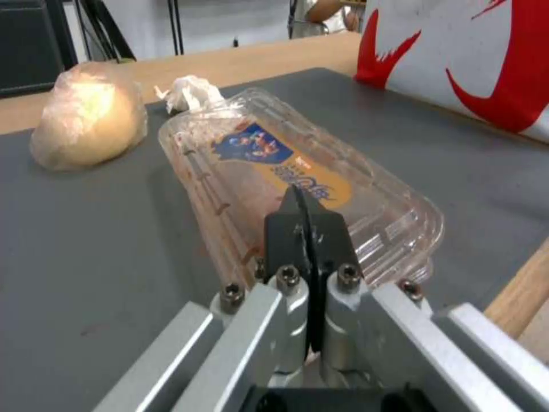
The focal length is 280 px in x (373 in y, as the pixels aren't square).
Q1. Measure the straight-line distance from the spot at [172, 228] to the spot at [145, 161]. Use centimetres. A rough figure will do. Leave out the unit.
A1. 10

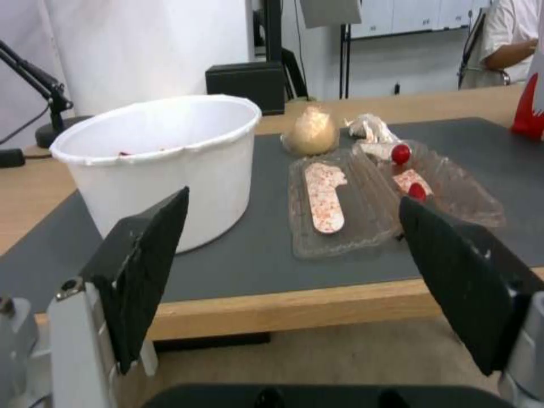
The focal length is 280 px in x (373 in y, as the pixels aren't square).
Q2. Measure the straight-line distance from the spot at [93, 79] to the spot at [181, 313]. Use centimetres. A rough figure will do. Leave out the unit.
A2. 81

